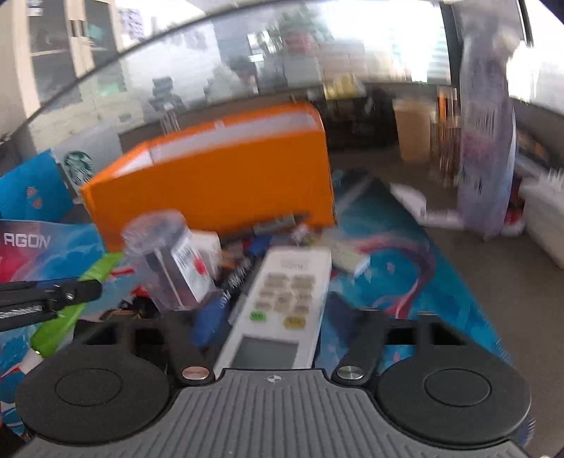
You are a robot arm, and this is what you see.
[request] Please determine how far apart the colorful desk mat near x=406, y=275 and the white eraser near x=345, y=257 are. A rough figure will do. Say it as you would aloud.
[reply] six centimetres
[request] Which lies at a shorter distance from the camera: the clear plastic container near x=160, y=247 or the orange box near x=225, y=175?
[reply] the clear plastic container
